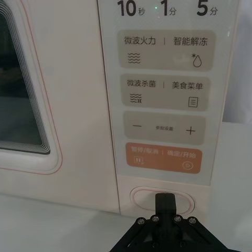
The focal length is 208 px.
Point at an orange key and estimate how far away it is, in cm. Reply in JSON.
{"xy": [163, 158], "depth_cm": 16.0}
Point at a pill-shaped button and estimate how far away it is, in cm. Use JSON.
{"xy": [142, 198], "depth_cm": 18.6}
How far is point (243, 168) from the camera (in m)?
0.286
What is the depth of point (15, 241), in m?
0.191
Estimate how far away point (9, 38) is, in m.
0.144
